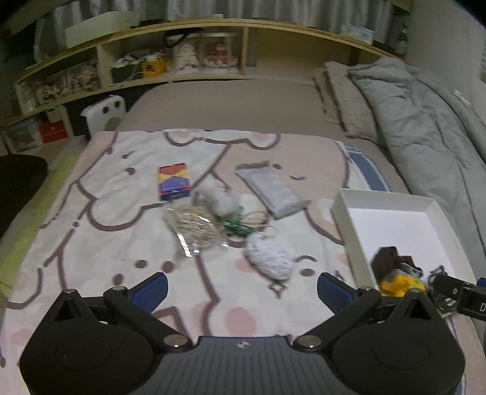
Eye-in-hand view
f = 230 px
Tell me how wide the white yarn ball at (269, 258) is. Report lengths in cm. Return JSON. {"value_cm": 4.6}
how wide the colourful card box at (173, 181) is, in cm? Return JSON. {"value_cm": 6.4}
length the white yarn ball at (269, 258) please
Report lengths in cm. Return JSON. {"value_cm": 8.4}
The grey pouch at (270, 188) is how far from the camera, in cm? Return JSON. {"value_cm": 42.4}
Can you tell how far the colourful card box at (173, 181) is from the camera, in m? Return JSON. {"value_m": 0.421}
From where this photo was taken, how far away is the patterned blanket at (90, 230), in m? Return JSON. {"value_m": 0.338}
